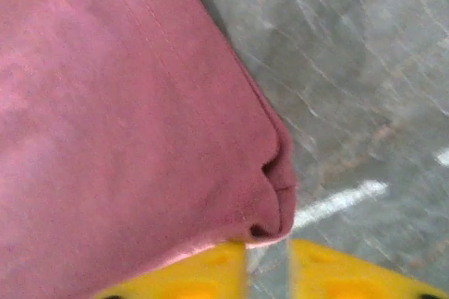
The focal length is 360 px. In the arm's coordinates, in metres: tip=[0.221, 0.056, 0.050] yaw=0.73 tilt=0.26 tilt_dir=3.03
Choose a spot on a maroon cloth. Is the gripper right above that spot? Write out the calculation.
Maroon cloth: pixel (129, 149)
Going straight down, the gripper lands at: (287, 193)
Offset right in the image ≈ -0.059 m
Offset up in the image ≈ 0.014 m
Image right, in the arm's axes = (cos(yaw), sin(yaw)) = (cos(0.73), sin(0.73)) = (0.745, 0.667)
Image up, in the arm's axes = (-sin(yaw), cos(yaw)) = (-0.667, 0.745)
Move = offset right × image right + offset up × image up = -0.059 × (0.745, 0.667) + 0.014 × (-0.667, 0.745) = (-0.053, -0.029) m
New position = tip + move = (0.221, 0.056) + (-0.053, -0.029) = (0.168, 0.027) m
Length of the move = √((-0.053)² + (-0.029)²) = 0.060 m
Lined up (within 0.02 m)? 0.060 ≥ 0.02, so no
